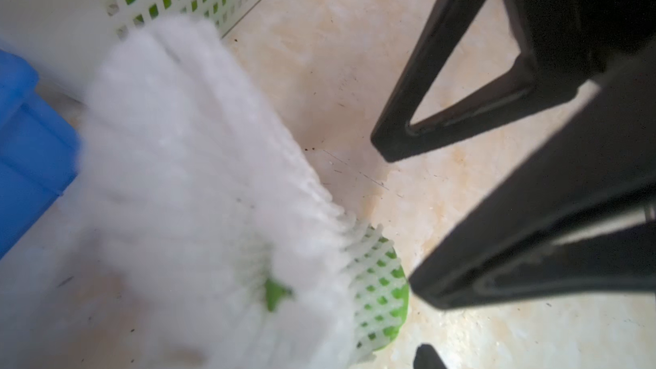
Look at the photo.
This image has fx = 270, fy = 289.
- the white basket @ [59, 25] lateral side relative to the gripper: left
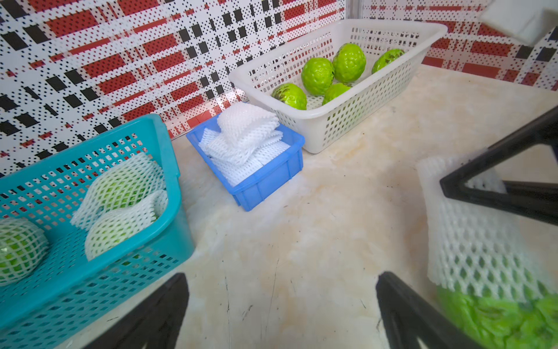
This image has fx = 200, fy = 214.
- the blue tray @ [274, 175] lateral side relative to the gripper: left
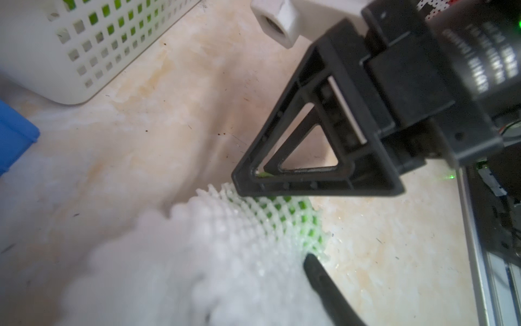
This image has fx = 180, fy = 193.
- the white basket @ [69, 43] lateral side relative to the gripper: left
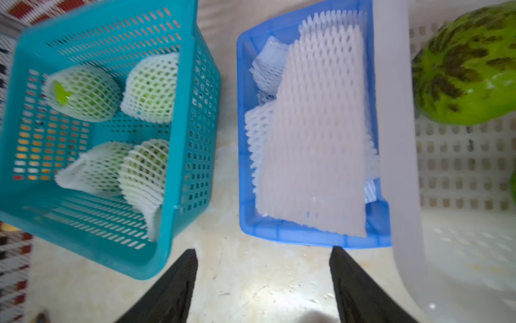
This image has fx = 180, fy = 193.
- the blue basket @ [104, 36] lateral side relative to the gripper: left
